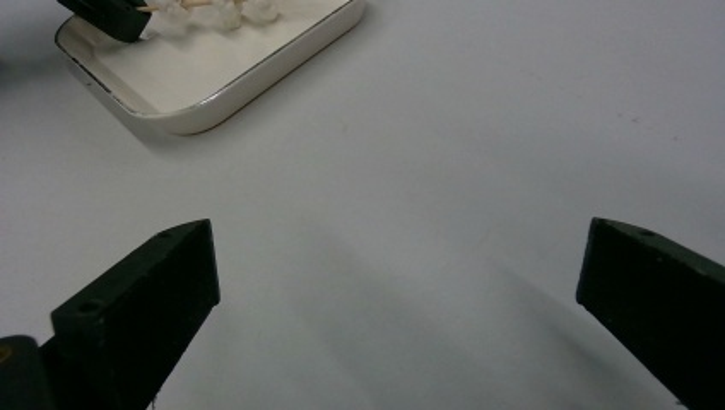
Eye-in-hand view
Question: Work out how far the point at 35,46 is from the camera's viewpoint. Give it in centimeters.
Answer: 25.0

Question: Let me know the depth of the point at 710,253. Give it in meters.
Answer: 0.112

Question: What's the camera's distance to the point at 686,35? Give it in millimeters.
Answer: 169

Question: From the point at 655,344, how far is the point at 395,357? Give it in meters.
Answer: 0.062

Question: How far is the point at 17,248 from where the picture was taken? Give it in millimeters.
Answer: 152

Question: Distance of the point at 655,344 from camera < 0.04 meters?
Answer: No

